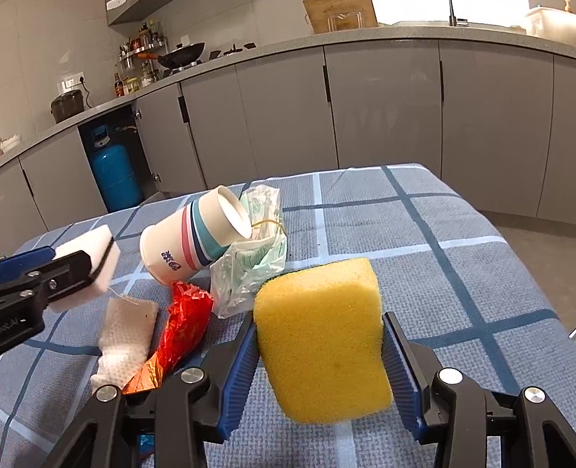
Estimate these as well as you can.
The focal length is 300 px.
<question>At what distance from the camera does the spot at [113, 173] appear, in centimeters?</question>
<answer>Close to 165.6cm.</answer>
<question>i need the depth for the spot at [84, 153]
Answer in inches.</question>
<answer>Around 53.9in.</answer>
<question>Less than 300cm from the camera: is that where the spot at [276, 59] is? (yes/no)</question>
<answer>yes</answer>
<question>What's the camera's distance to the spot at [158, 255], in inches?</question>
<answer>About 9.5in.</answer>
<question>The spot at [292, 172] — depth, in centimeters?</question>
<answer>I'd say 136.6cm.</answer>
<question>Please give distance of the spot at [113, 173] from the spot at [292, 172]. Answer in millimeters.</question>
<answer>Estimated: 1180mm.</answer>
